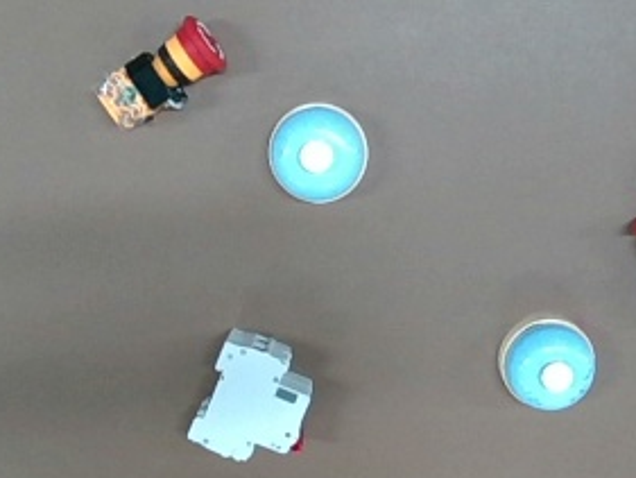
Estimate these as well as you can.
Compute the norm of the vector from the point at <66, 193> to the point at <254, 202>. Give it in mm. Answer in JSON.
Answer: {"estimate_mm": 123}
From where this photo was taken, how far away is the point at <116, 284>? Give it in mm. Answer in JSON.
Answer: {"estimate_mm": 598}
Distance between the point at <490, 207> and the point at <148, 427> please
Give it in mm. Answer in JSON.
Answer: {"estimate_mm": 280}
How far does the camera sit from the point at <331, 91>? Give it in mm. Answer in JSON.
Answer: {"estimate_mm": 570}
Give an estimate of the distance between the point at <367, 205> and the point at <331, 91>. Give it in mm. Answer in JSON.
Answer: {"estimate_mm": 77}
Work out how far the point at <254, 202> is from the camera's viewpoint. Give it in mm. Answer in JSON.
Answer: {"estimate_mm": 584}
